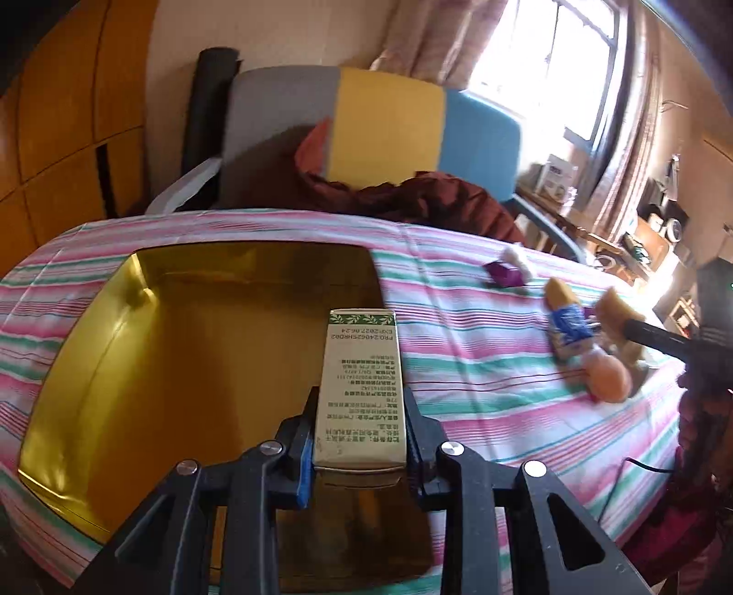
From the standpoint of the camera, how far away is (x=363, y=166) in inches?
33.68

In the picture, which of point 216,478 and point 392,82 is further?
point 392,82

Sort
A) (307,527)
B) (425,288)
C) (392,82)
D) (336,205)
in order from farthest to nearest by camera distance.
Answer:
(392,82)
(336,205)
(425,288)
(307,527)

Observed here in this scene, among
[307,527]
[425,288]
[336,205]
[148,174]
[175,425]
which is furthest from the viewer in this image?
[148,174]

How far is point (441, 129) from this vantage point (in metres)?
0.806

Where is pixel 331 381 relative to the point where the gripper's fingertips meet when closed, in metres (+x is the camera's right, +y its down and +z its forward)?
(-0.010, -0.012, -0.029)

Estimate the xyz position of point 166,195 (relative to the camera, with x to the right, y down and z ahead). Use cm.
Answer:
(-47.0, -30.2, 51.5)

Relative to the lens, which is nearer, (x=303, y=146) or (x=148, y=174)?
(x=303, y=146)

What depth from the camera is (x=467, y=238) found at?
488mm

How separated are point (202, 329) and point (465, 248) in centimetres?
41.6

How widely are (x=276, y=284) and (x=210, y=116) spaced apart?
92.7cm

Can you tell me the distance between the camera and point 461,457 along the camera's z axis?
70 millimetres

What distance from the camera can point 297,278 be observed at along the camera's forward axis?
0.978 ft

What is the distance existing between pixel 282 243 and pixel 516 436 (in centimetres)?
28.7

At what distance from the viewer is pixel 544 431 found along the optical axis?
0.674ft

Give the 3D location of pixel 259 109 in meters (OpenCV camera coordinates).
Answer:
(-0.338, -0.701, 0.701)

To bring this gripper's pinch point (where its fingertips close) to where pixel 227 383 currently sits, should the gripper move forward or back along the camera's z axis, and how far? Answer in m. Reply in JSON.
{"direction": "forward", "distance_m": 0.074}

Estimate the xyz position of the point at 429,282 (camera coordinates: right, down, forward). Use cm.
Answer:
(8.9, -4.9, 35.5)

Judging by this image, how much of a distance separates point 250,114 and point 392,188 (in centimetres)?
55.5

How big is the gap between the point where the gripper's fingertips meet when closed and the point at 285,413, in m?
0.092

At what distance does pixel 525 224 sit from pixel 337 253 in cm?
163.3

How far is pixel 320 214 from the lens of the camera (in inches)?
17.48

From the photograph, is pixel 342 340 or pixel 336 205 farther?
pixel 336 205

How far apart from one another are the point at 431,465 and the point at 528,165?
1.670m

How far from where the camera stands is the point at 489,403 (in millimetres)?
226

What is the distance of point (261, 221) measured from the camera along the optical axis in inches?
15.86

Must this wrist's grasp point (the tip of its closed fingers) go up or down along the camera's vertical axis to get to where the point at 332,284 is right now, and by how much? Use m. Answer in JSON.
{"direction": "up", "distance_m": 0.073}
